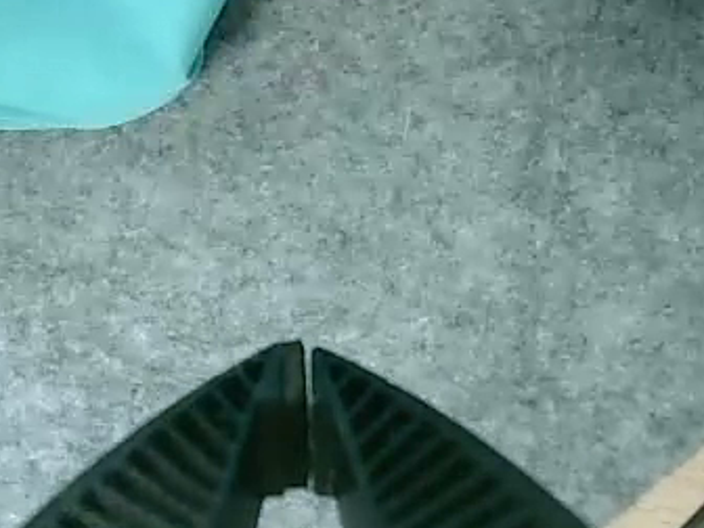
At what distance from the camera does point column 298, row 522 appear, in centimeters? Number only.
25.5
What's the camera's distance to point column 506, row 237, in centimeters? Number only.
22.1
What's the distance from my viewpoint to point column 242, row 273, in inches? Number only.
9.4
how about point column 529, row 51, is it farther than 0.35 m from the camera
no
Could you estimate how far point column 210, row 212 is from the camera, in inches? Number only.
9.3
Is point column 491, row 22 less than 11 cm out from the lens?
no
